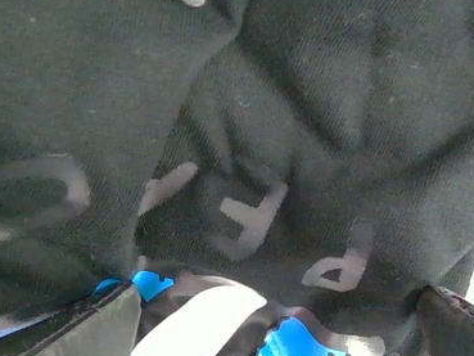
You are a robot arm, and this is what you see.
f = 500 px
**From the wrist camera view, how far is the black cloth at (382, 76) from the fingertips?**
around 6.9 cm

